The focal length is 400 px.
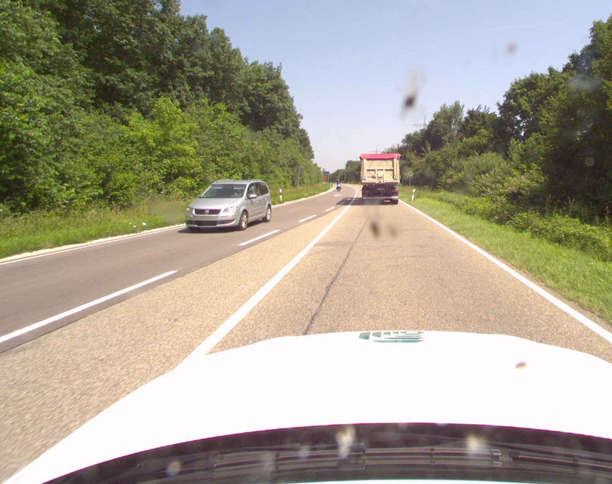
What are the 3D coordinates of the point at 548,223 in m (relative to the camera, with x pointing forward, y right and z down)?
(10.45, 6.95, -0.43)

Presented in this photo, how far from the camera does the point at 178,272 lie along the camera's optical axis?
26.0 feet

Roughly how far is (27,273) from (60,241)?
12.7 feet

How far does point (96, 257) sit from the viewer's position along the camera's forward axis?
9857 millimetres

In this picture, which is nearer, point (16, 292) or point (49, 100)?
point (16, 292)

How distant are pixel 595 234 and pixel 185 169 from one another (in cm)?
2222

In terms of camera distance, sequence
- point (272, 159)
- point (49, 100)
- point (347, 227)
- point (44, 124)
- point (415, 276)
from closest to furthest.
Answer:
point (415, 276)
point (347, 227)
point (44, 124)
point (49, 100)
point (272, 159)

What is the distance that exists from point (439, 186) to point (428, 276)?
36283 millimetres

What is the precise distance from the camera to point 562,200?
48.7 feet

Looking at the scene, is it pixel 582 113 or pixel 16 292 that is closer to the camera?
pixel 16 292

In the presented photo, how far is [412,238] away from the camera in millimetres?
10714

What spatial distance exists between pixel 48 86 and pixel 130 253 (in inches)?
523

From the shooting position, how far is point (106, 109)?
34.6 meters

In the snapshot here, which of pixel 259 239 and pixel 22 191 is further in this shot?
pixel 22 191

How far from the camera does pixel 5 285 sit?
7.45m

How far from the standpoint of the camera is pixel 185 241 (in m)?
11.8

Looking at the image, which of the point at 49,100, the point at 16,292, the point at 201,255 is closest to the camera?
the point at 16,292

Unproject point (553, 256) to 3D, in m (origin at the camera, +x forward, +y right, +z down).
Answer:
(6.88, 4.62, 0.31)

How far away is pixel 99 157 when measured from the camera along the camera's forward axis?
2280 centimetres

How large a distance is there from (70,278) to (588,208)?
14975 mm

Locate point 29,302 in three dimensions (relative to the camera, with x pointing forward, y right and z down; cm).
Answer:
(639, -355, 72)

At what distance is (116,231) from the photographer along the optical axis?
45.5 feet

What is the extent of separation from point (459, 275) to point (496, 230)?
236 inches
